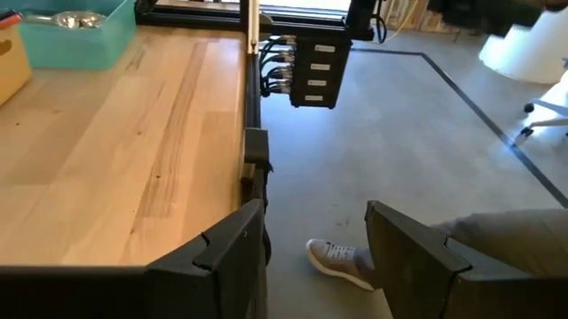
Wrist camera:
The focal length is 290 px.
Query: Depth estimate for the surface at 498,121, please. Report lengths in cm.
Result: 213.6 cm.
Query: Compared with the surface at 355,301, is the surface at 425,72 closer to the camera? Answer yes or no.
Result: No.
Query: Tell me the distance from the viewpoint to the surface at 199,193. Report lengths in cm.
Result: 31.2 cm.
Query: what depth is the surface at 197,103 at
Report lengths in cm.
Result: 42.7 cm.
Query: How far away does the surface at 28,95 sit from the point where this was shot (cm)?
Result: 39.8 cm.
